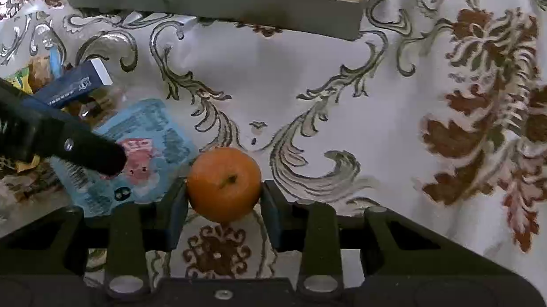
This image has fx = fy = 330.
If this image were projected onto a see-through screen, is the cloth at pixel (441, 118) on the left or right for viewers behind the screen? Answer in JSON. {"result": "left"}
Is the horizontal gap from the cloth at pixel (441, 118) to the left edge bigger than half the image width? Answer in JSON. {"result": "yes"}
